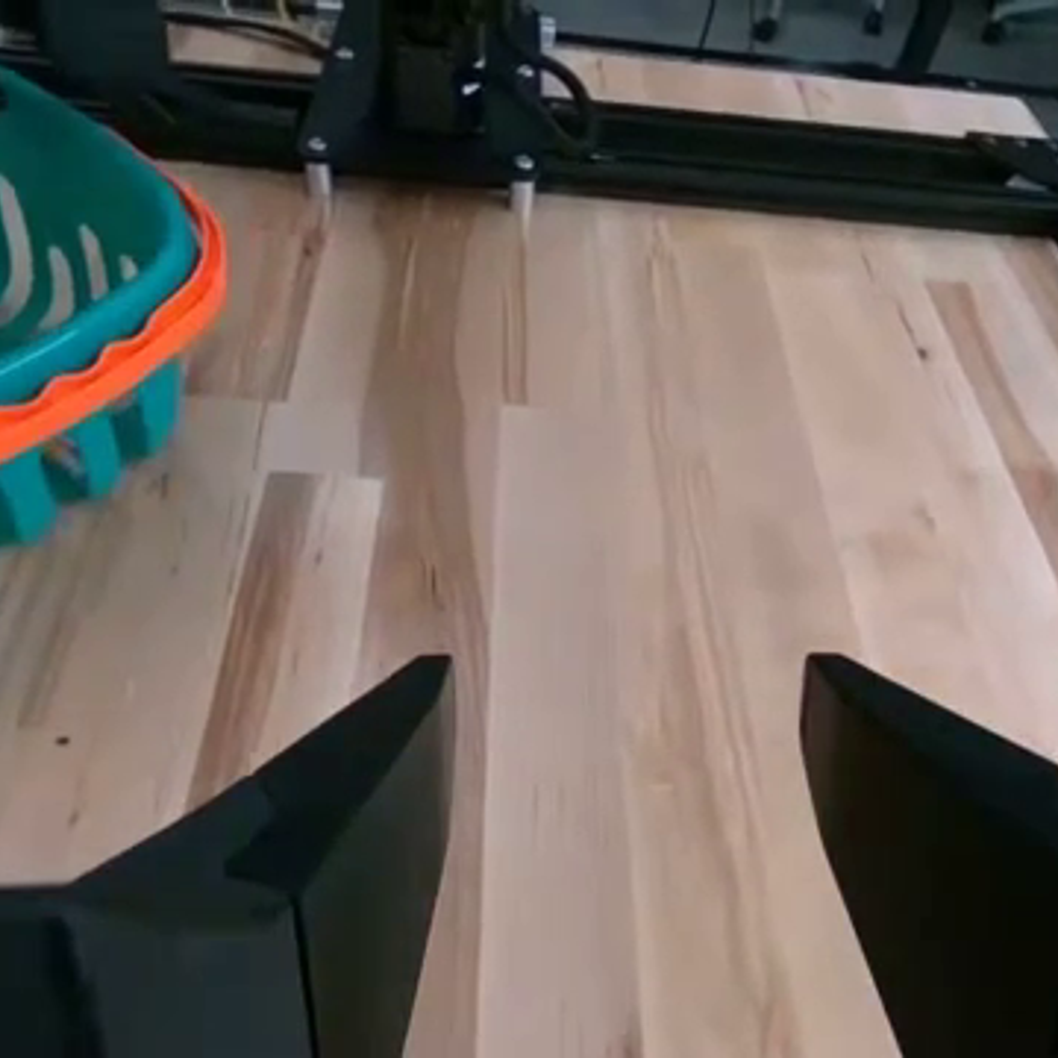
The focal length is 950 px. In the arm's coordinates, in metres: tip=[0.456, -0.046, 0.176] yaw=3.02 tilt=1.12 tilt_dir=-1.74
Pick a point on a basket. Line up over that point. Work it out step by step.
Basket: pixel (57, 239)
Going straight down, the gripper lands: below the image
Error right in the image ~ -0.186 m
Error up in the image ~ 0.262 m
Image right, in the arm's axes = (cos(yaw), sin(yaw)) = (cos(3.02), sin(3.02)) = (-0.993, 0.121)
Image up, in the arm's axes = (-sin(yaw), cos(yaw)) = (-0.121, -0.993)
Move = error right * image right + error up * image up = -0.186 * (-0.993, 0.121) + 0.262 * (-0.121, -0.993) = (0.153, -0.283) m
Goal = tip + move = (0.456, -0.046) + (0.153, -0.283) = (0.609, -0.329) m
Length of the move = sqrt(0.153**2 + (-0.283)**2) = 0.322 m
Already lined up (within 0.02 m)? 0.322 >= 0.02, so no
